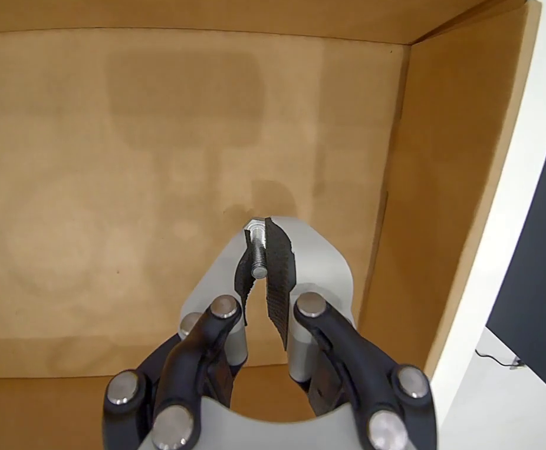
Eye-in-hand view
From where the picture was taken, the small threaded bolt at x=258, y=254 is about 13 cm away.
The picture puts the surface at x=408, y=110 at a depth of 14 cm.
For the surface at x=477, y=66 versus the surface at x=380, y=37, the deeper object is the surface at x=380, y=37.
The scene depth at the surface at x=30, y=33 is 12 cm.
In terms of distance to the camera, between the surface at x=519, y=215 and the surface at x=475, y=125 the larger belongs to the surface at x=519, y=215.
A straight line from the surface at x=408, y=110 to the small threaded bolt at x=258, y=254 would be 10 cm long.
